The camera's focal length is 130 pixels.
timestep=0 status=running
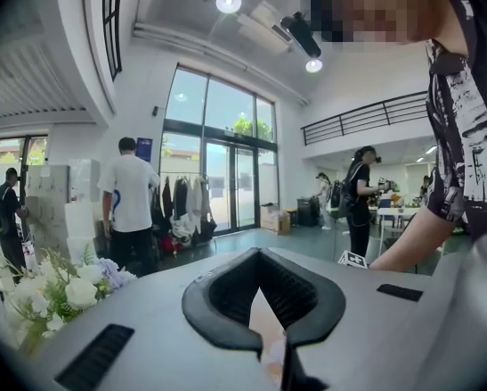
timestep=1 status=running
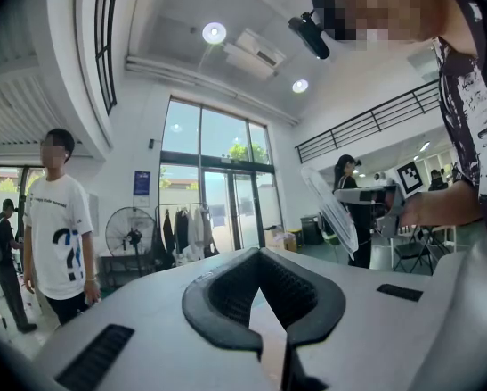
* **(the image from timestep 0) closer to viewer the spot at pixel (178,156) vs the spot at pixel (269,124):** spot at pixel (178,156)
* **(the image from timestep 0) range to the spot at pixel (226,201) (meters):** 3.66
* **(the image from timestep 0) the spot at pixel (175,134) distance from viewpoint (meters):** 2.85
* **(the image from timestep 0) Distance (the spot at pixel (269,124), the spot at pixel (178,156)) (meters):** 3.42
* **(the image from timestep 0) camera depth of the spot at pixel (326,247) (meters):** 2.57
